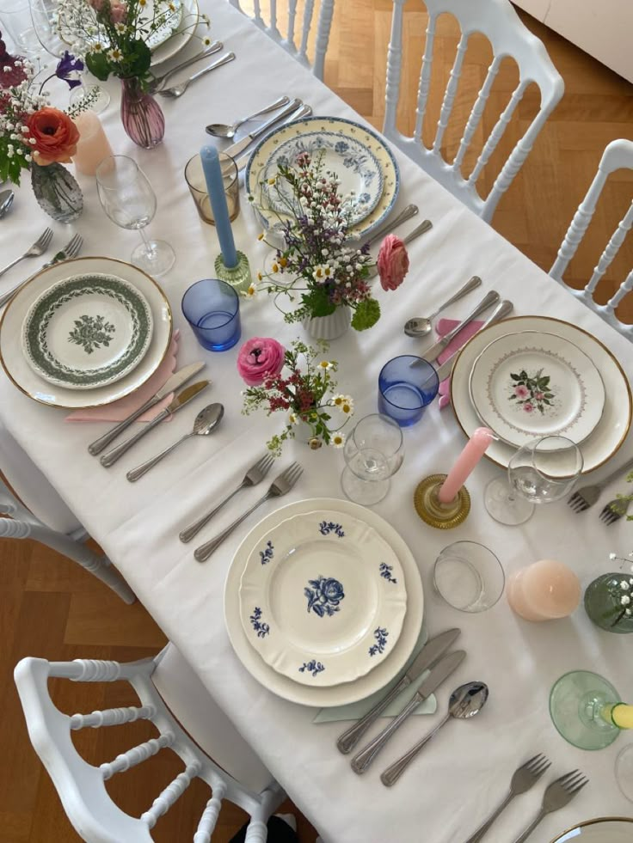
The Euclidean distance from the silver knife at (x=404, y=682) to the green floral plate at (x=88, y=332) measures 2.2 ft.
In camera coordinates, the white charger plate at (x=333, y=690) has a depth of 4.4 ft.
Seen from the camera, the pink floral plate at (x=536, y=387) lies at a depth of 4.9 ft.
